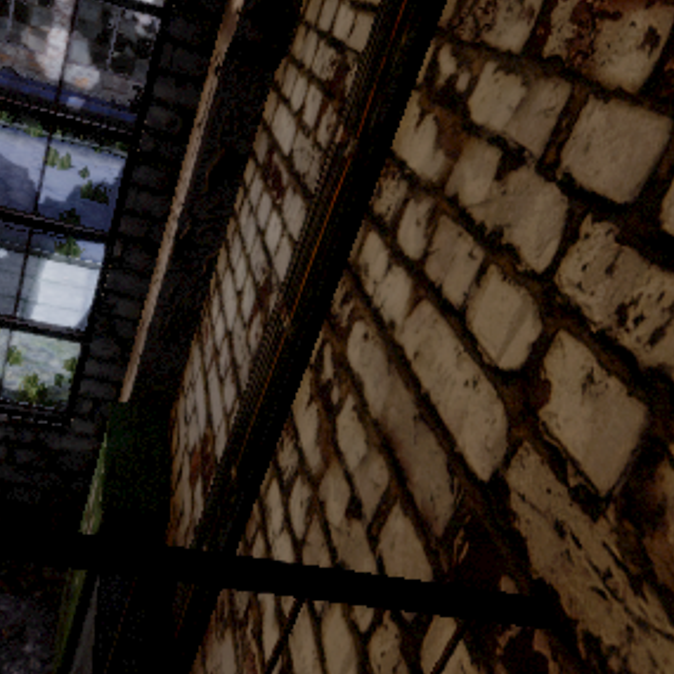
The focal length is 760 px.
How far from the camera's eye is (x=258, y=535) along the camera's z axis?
363 cm

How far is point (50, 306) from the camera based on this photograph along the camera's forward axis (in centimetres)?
1324

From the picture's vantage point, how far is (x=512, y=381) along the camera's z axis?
1.97 metres

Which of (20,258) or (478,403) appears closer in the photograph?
(478,403)

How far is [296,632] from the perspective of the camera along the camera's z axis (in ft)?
9.67

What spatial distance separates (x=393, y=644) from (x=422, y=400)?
713 mm

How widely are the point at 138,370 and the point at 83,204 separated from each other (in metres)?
13.1

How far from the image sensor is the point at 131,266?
6882 mm

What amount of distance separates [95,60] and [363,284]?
30129 millimetres

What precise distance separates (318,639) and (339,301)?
1339mm

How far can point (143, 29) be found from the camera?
46.0m

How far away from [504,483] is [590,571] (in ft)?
1.16

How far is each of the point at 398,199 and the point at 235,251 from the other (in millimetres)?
2869

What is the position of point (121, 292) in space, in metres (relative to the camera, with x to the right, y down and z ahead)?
(-2.05, -0.43, 6.98)

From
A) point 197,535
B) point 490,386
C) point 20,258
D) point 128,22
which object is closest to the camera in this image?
point 490,386

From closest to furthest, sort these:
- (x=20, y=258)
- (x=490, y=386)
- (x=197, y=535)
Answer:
1. (x=490, y=386)
2. (x=197, y=535)
3. (x=20, y=258)

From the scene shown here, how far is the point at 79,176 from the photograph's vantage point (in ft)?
64.9

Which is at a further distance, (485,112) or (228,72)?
(228,72)

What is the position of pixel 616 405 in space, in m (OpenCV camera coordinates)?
(0.56, 0.14, 1.61)

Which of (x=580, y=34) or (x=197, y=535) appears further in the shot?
(x=197, y=535)

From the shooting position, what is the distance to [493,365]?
81.2 inches

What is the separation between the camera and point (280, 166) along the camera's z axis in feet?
15.7

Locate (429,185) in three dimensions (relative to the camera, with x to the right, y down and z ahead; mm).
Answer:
(311, -531, 2660)
